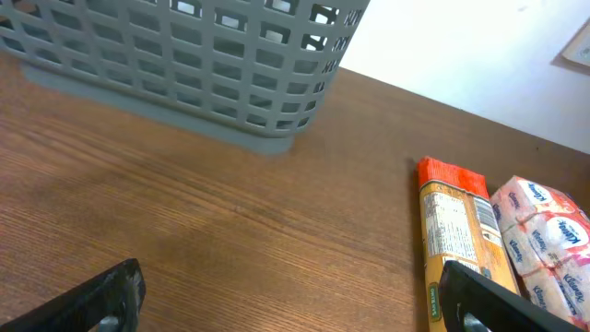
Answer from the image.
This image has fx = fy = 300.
In the plane at right angles to the fingers, the tool must move to align with the basket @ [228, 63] by 2.2 in to the left and 1.8 in up.
The remaining forward travel before the fingers are even with the basket is 7.6 in.
